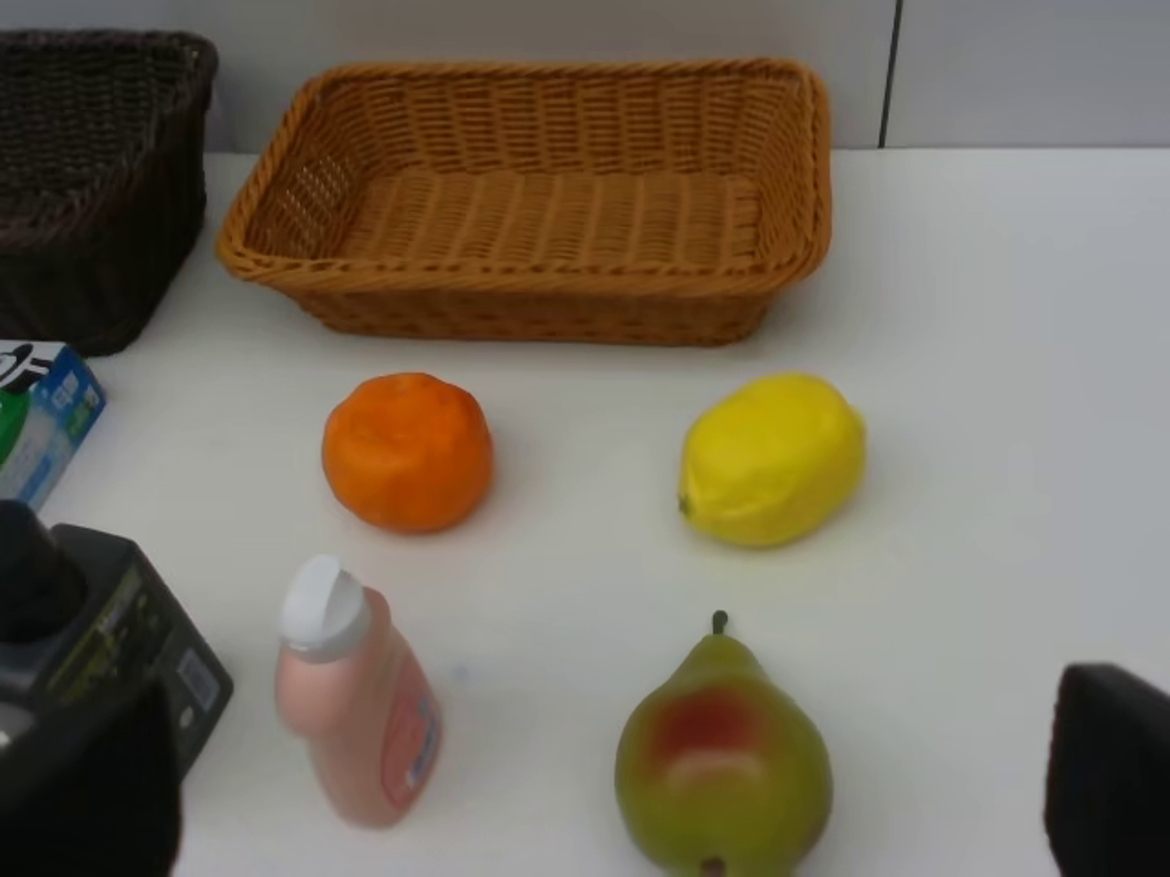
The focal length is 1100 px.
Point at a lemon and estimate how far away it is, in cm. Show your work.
Pixel: (774, 457)
Opposite edges: (682, 459), (863, 459)
Apparent size = 863 - 682 = 181 px
True size ≈ 7.3 cm
Depth = focal length * true size / apparent size = 1100 * 7.3 / 181 = 44.4 cm
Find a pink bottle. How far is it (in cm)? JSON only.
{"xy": [355, 695], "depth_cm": 35.5}
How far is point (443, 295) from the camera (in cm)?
52.3
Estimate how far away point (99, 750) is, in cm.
10.0
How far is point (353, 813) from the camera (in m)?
0.399
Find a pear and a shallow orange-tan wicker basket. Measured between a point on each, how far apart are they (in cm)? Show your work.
Pear: pixel (721, 775), depth ≈ 34.0 cm
Shallow orange-tan wicker basket: pixel (567, 201), depth ≈ 63.6 cm
Offset in the image plane ≈ 24.8 cm
Depth offset = 63.6 - 34.0 = 29.6 cm
Distance = sqrt(offset in the image plane^2 + depth offset^2) = sqrt(24.8^2 + 29.6^2) = 38.6 cm
